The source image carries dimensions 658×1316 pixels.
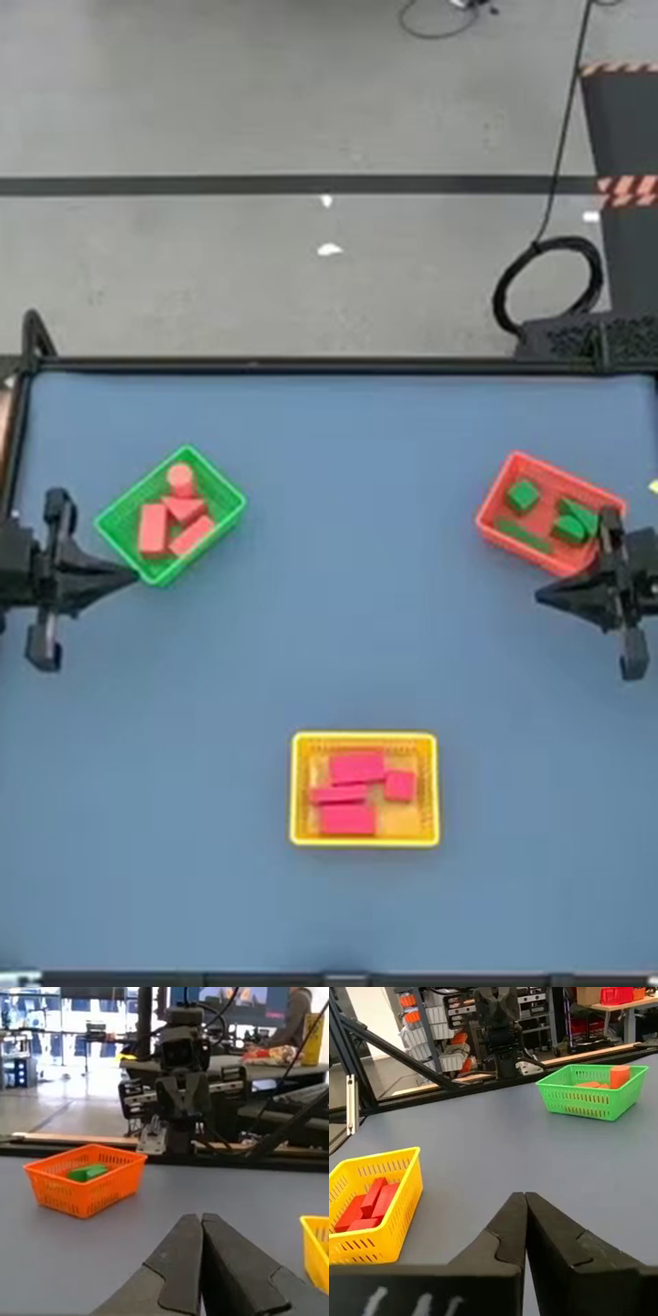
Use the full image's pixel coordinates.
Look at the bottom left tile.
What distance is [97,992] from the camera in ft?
14.89

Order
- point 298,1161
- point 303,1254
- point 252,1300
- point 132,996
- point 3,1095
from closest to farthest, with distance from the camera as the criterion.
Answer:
point 252,1300
point 303,1254
point 298,1161
point 132,996
point 3,1095

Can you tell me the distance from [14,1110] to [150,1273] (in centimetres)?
457.4

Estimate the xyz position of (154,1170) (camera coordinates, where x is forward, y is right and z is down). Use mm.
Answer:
(727, -18, 34)

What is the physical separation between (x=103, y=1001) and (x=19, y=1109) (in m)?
1.53

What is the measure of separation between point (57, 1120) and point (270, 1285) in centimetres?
403.0

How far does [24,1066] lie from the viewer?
15.763 feet

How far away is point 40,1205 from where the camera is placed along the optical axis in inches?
22.18

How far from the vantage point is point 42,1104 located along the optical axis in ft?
15.12

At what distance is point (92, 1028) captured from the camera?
4.54 metres

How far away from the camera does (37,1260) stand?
43.2cm

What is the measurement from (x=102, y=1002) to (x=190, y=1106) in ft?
14.45

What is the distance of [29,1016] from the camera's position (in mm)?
4664

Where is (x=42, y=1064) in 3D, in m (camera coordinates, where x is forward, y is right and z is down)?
(4.912, -1.482, -1.052)

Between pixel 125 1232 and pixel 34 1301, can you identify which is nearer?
pixel 34 1301

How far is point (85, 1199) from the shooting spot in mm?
513

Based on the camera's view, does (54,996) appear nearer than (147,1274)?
No

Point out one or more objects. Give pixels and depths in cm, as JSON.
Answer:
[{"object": "orange basket", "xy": [86, 1190], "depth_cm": 50.6}]
